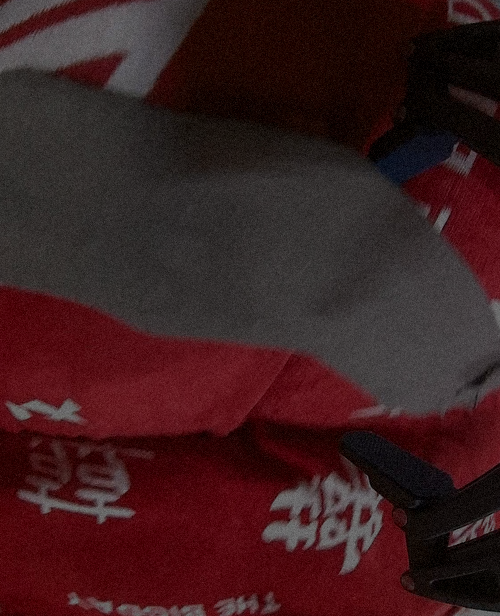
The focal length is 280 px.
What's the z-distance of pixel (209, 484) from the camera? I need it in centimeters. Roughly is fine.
26 cm
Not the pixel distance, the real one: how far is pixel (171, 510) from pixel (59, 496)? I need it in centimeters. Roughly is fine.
13 cm
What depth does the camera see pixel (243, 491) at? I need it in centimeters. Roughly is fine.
27 cm
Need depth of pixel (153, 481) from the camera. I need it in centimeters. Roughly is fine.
25 cm
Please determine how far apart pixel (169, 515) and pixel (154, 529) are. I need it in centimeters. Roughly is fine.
3 cm
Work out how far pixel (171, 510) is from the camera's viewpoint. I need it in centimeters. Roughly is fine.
24 cm
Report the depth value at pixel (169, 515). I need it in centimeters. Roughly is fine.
23 cm
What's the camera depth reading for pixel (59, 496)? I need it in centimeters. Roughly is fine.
20 cm
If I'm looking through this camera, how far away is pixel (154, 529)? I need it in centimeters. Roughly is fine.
22 cm
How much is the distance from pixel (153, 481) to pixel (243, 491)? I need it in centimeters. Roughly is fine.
10 cm
